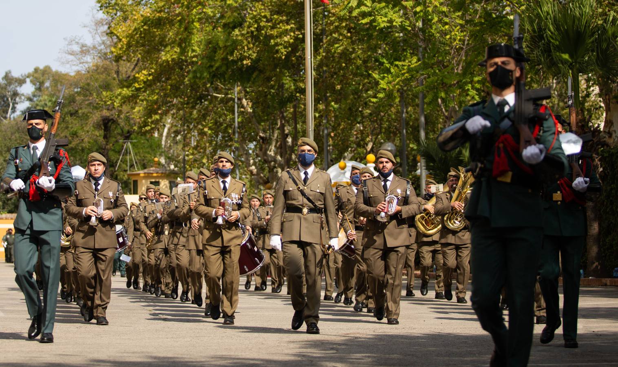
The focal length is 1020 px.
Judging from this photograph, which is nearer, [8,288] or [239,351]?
[239,351]

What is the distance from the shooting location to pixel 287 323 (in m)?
12.8

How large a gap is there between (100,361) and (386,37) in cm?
1936

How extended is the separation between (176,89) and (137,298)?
2202 cm

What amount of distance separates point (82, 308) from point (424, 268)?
7.39 m

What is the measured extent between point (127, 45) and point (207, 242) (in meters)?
27.5

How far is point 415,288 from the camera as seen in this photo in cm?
2153

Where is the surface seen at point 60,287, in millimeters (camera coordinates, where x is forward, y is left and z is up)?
(21016, 5134, -2156)

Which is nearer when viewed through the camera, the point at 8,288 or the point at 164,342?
the point at 164,342

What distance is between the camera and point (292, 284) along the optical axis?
1140cm

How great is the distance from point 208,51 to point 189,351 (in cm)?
2899

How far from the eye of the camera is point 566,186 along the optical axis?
984cm

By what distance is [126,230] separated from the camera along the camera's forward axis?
21594mm

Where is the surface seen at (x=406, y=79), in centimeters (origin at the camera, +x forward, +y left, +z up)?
(2566, -247, 262)

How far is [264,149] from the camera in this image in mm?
44688

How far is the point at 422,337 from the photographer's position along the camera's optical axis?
10.6 m

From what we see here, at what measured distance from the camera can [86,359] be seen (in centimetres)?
875

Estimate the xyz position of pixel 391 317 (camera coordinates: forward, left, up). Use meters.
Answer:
(12.44, -1.02, -1.65)

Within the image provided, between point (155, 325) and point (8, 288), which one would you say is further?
point (8, 288)

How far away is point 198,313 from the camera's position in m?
14.8

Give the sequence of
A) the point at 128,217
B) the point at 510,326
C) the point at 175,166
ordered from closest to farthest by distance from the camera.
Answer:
the point at 510,326
the point at 128,217
the point at 175,166

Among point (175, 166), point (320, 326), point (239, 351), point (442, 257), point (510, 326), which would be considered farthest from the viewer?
point (175, 166)

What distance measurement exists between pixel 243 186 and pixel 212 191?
1.39 feet
